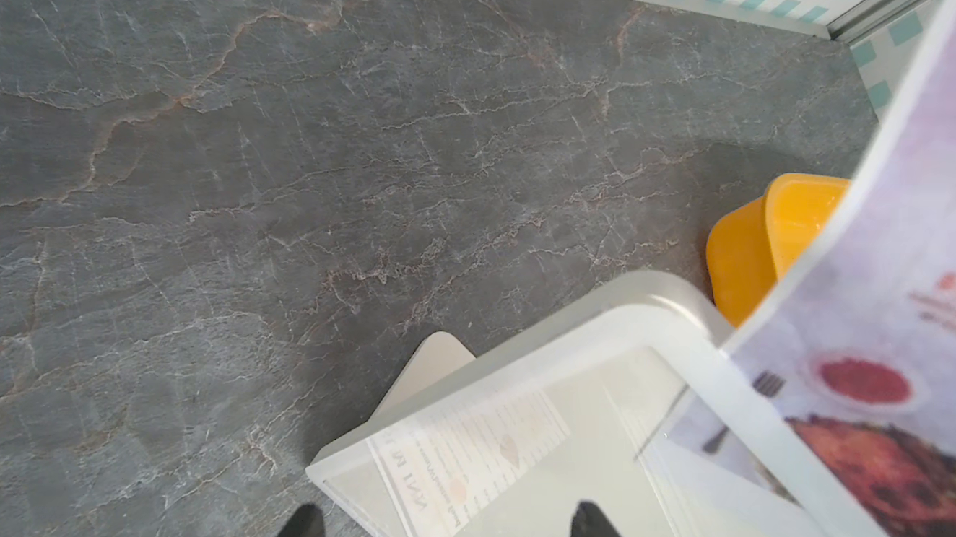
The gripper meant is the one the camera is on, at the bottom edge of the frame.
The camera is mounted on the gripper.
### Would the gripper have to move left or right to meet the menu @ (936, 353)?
Right.

